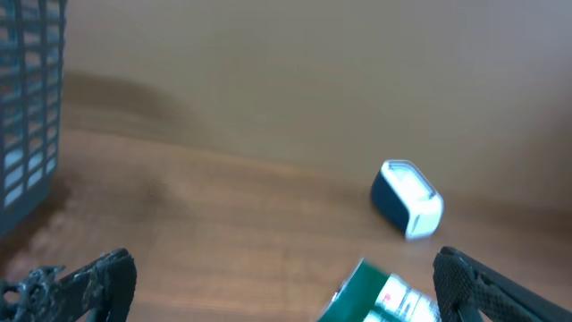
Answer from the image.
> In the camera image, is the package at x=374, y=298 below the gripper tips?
yes
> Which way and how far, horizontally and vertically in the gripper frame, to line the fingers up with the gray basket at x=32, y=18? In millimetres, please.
left 229 millimetres, up 74 millimetres
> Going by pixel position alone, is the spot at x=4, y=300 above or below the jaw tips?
below
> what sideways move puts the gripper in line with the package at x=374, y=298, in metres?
right 0.100 metres
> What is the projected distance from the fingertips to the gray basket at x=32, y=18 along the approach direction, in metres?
~0.217 metres
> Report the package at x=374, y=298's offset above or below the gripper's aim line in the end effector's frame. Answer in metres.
down 0.216 metres
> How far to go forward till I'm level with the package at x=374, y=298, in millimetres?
~160 millimetres
